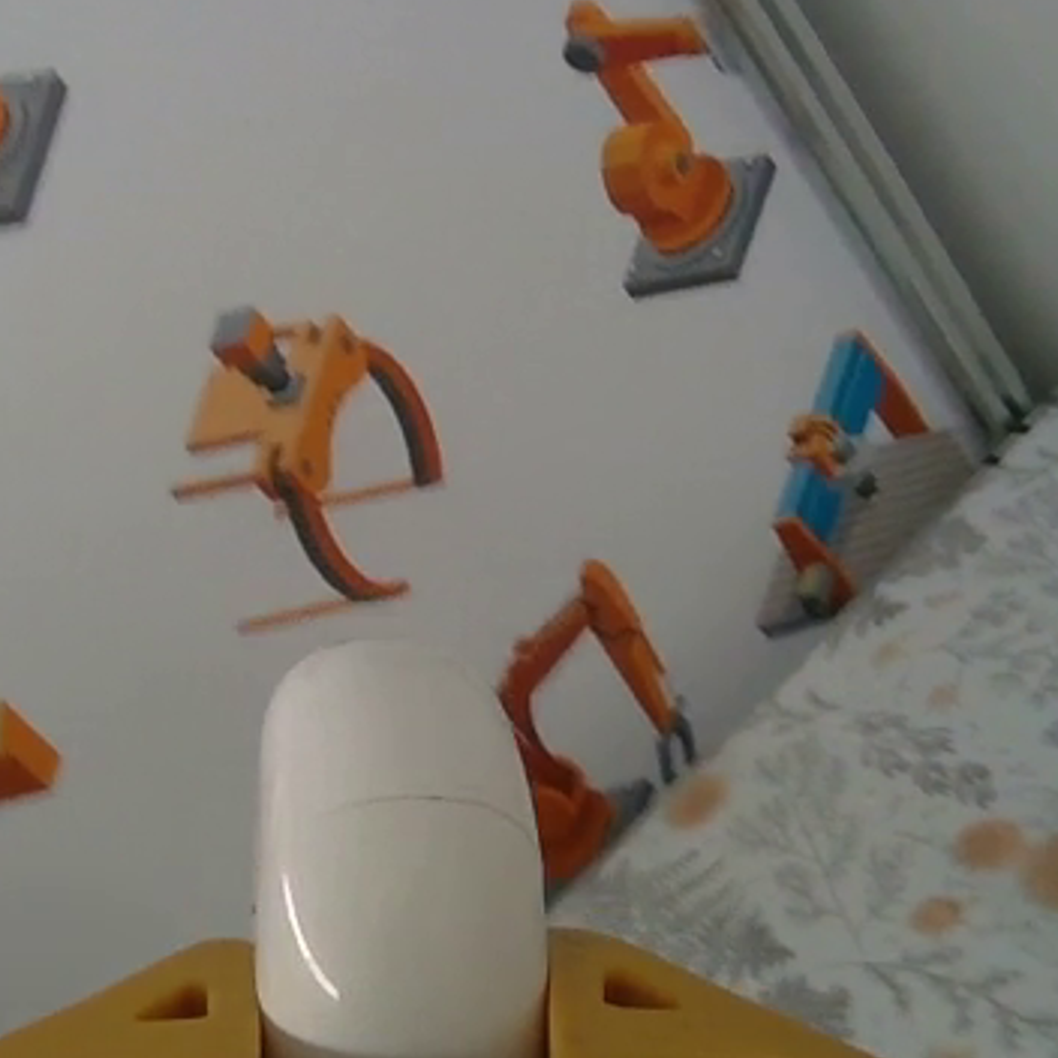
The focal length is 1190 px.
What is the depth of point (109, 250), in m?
0.623
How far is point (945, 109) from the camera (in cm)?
70.9
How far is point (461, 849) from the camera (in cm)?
7.9
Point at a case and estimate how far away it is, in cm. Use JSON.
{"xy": [395, 909], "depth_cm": 7.6}
